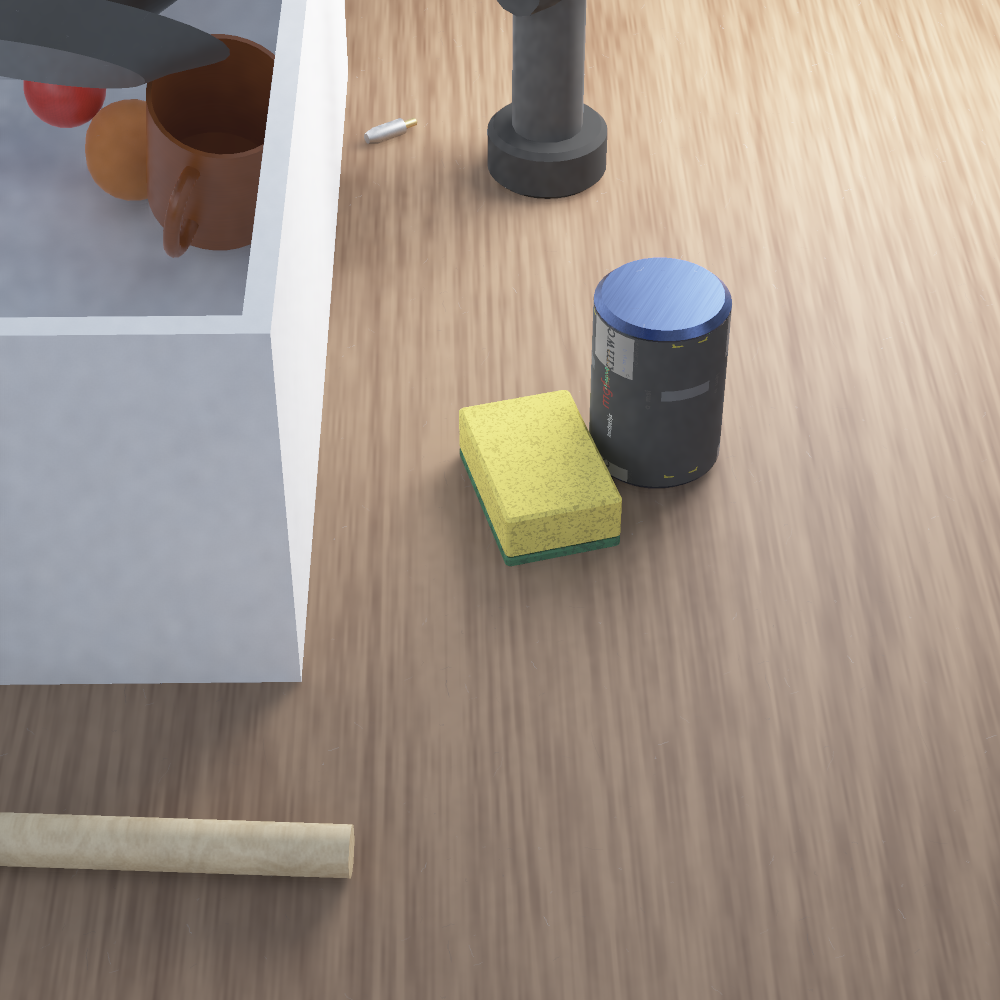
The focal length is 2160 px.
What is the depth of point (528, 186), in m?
1.411
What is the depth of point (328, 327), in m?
1.315
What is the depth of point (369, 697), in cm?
108.4
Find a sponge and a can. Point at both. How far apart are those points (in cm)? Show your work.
Sponge: pixel (539, 477), depth ≈ 115.8 cm
Can: pixel (659, 371), depth ≈ 114.3 cm
Difference in the image plane ≈ 8.4 cm
Depth difference = 115.8 - 114.3 = 1.5 cm
Straight-line distance = √(difference in the image plane² + depth difference²) = √(8.4² + 1.5²) = 8.5 cm
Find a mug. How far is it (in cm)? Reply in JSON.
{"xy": [215, 125], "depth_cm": 137.7}
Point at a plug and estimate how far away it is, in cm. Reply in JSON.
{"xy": [388, 130], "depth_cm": 146.5}
